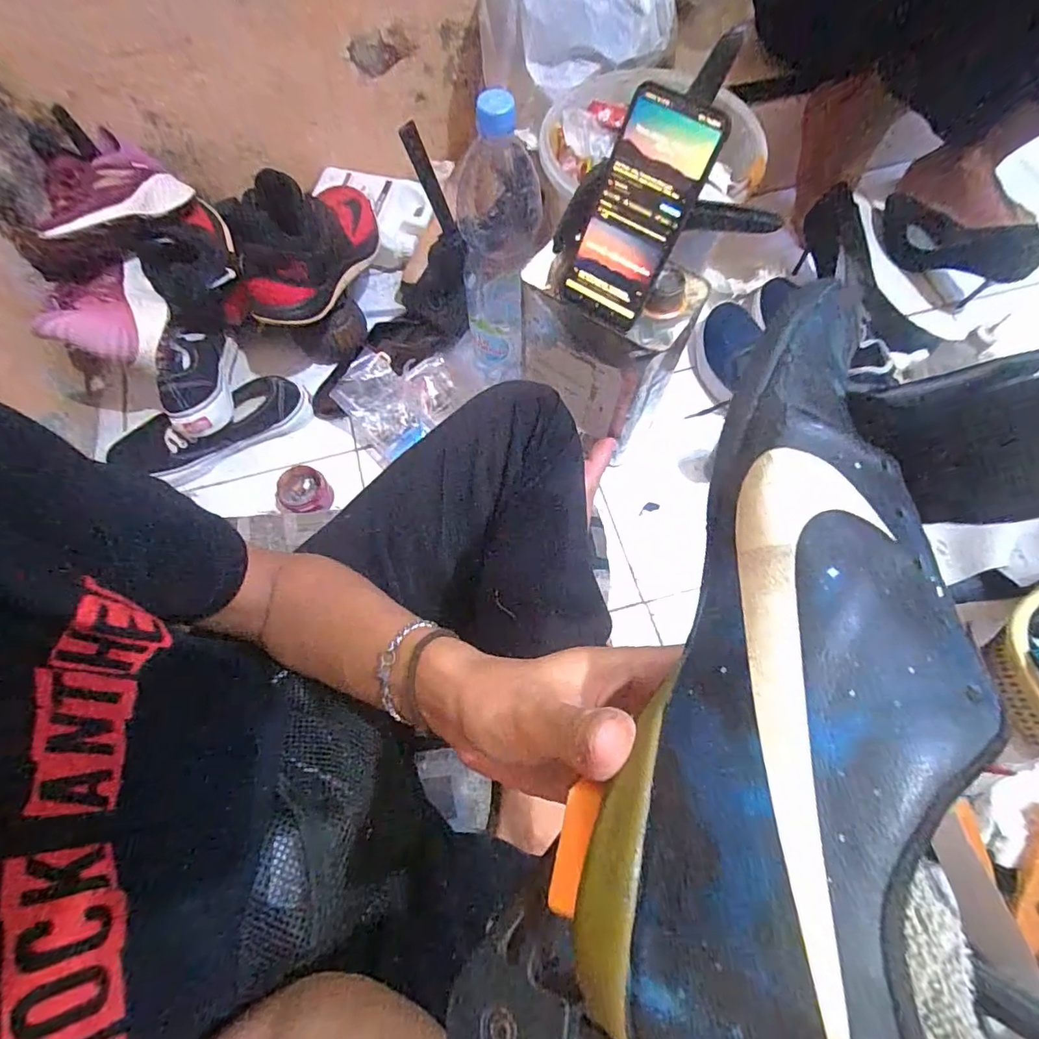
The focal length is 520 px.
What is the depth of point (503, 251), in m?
0.534
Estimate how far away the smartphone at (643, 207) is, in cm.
43.8
